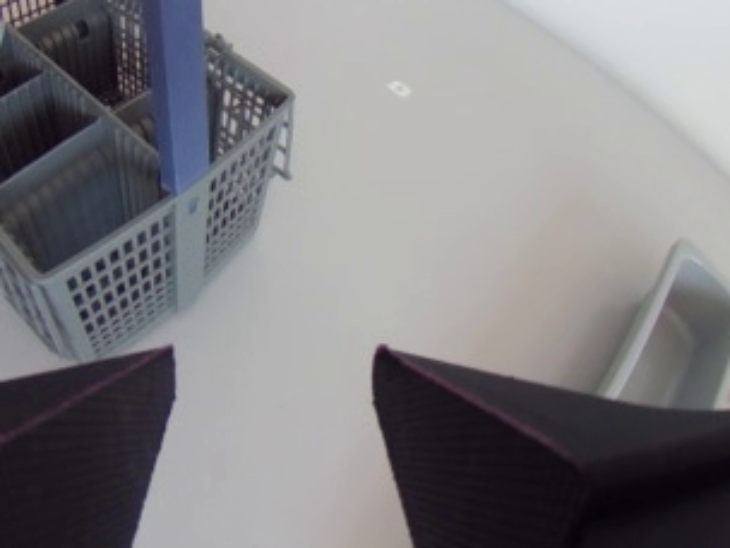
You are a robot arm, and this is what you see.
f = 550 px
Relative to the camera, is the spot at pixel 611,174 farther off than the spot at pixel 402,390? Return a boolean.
True

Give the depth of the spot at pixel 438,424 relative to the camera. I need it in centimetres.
8.7

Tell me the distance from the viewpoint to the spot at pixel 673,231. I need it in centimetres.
47.3

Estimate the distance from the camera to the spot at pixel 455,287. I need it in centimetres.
36.9

